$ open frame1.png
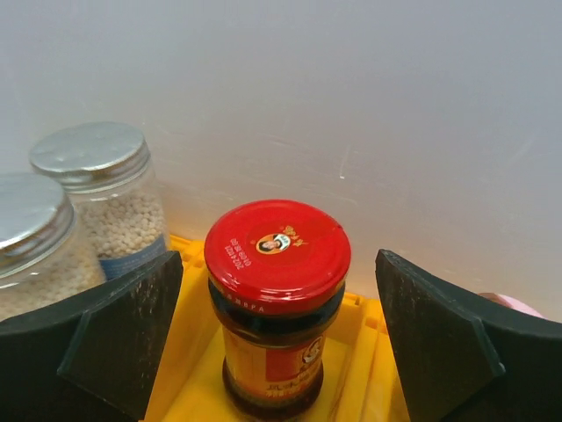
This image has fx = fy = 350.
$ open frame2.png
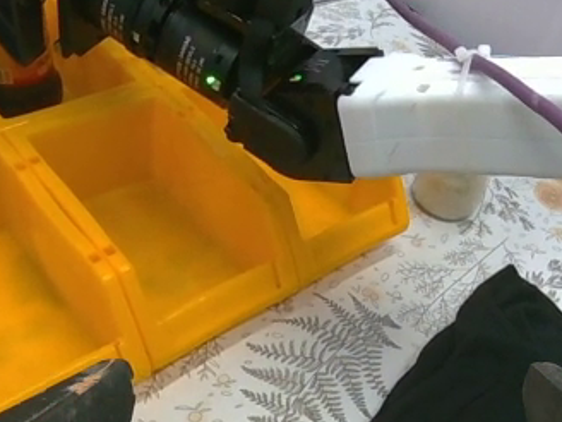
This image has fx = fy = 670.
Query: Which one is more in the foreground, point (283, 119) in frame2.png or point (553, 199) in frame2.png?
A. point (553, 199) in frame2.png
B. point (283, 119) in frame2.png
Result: B. point (283, 119) in frame2.png
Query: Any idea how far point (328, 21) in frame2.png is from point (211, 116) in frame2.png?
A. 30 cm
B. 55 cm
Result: A. 30 cm
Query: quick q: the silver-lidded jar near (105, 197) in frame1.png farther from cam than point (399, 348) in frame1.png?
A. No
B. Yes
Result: B. Yes
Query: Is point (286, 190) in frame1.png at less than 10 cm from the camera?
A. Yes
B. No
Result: B. No
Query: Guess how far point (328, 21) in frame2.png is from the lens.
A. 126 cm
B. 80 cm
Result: B. 80 cm
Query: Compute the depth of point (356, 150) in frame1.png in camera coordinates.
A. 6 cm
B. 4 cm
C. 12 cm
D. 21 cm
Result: D. 21 cm
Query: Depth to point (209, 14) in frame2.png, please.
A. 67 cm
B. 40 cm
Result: B. 40 cm
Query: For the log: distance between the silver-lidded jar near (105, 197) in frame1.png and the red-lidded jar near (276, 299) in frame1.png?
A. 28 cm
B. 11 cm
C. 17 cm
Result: B. 11 cm
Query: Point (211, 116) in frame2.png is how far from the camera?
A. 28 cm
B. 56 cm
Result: B. 56 cm
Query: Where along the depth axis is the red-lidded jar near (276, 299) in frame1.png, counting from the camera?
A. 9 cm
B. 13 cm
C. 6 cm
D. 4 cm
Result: B. 13 cm
